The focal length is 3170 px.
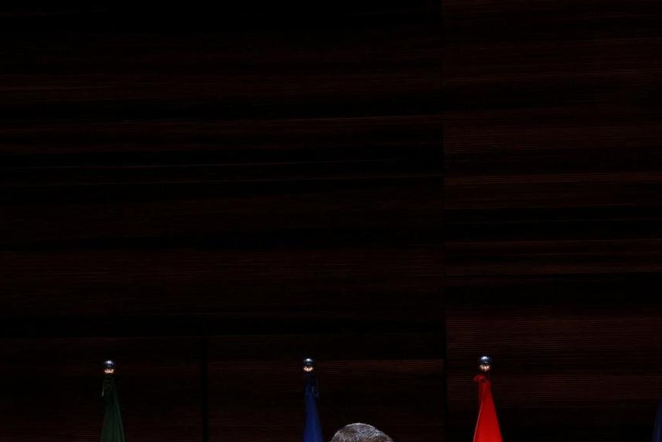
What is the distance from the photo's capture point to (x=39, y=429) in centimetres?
1166

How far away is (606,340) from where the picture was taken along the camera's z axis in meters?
11.4

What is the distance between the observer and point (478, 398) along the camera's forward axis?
37.3ft

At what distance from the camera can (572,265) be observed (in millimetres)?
11477

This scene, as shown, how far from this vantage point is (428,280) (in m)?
11.5

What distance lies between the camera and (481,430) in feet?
35.3

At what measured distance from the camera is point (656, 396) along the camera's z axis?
11.3 m
